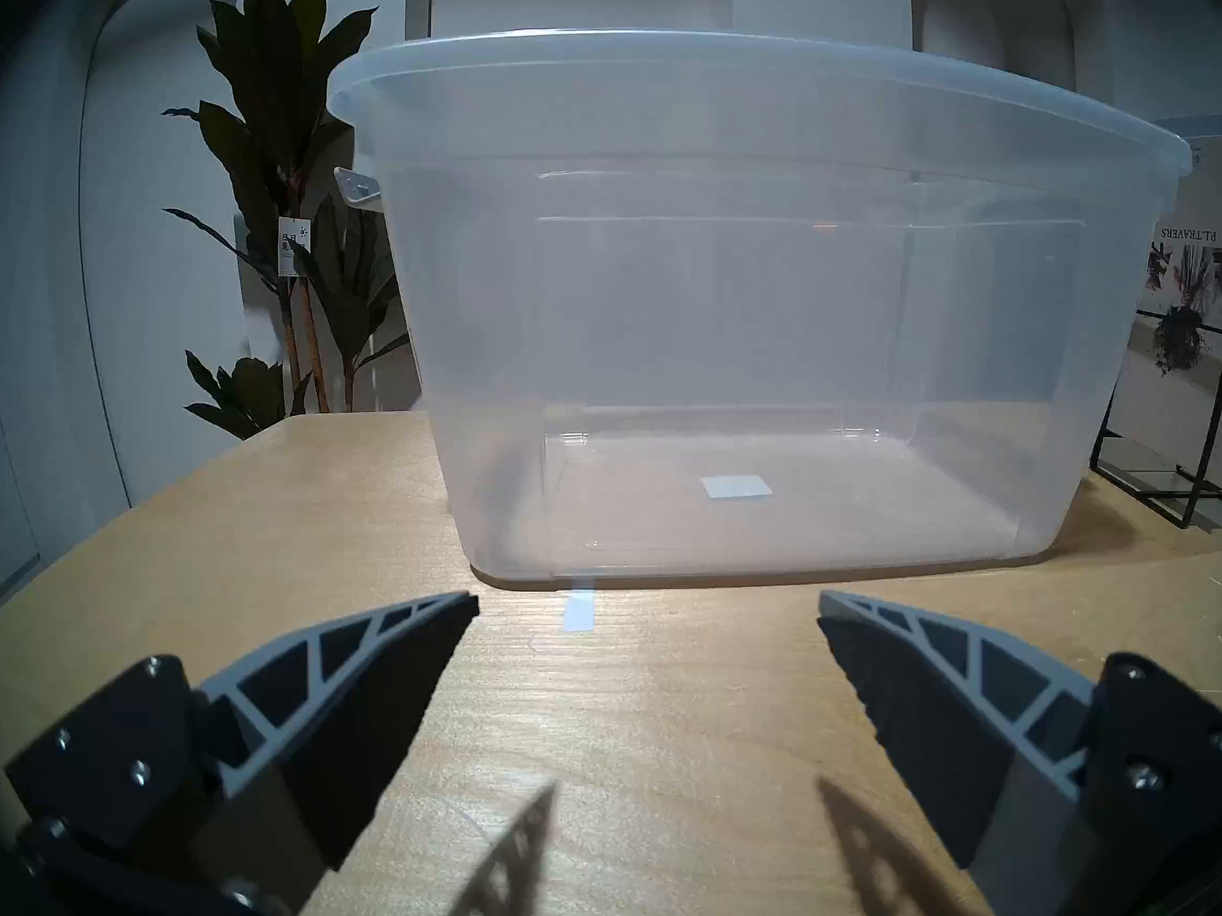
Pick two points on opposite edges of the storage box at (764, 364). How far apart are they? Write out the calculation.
Physical span: about 22.5 cm
Endpoints: (756, 36), (770, 572)
Span in the image = sqrt((770 - 756)^2 + (572 - 36)^2) = 536 px
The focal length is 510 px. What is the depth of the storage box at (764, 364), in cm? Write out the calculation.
Depth = focal length * physical span / span in the image = 510 * 22.5 / 536 = 21.4 cm
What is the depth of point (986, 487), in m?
0.25
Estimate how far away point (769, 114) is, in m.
0.17
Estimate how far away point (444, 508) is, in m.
0.34
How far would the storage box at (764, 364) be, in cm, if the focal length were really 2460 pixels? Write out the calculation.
Depth = focal length * physical span / span in the image = 2460 * 22.5 / 536 = 103.3 cm
